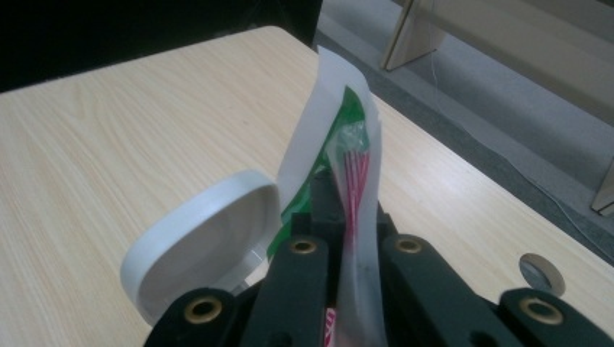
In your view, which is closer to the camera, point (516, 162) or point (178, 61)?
point (178, 61)

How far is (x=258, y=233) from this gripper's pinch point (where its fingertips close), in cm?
7.1

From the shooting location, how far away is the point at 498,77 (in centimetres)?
200.3

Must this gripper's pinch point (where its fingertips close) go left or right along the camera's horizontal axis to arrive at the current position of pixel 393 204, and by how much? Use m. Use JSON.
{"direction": "right", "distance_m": 0.090}

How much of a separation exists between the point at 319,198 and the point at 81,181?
1.028 feet

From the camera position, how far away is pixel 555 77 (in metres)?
1.293

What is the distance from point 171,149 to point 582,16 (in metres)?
1.510

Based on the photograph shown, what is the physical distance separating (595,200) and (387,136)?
5.050ft

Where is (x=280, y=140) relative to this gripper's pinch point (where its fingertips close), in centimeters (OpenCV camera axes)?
(-4.1, -4.7, 27.9)

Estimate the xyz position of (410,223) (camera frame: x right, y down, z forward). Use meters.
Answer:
(0.115, 0.055, 0.347)

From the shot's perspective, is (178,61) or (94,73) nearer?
(94,73)

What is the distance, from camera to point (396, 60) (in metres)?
1.761

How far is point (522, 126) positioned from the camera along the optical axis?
66.96 inches

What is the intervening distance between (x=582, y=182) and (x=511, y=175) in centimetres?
38.0

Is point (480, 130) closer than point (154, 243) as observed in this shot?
No

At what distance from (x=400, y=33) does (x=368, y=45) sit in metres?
0.379

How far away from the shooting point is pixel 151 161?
13.31 inches

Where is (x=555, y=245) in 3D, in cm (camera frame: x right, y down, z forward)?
(29.2, 8.4, 36.6)

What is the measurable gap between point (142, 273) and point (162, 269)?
0.011m

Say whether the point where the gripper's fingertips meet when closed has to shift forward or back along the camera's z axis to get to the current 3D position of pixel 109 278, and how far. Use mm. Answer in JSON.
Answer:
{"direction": "forward", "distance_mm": 146}

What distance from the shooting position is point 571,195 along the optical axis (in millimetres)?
1419

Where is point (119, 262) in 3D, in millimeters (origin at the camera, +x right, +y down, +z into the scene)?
(-160, 76, 267)

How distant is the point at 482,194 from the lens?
1.296 feet

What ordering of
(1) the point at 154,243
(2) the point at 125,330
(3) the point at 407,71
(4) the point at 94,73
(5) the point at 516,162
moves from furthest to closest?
(3) the point at 407,71 > (5) the point at 516,162 > (4) the point at 94,73 > (2) the point at 125,330 > (1) the point at 154,243

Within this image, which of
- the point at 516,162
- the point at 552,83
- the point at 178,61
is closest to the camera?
the point at 178,61

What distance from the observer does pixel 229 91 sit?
0.433m

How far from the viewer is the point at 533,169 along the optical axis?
1.487m
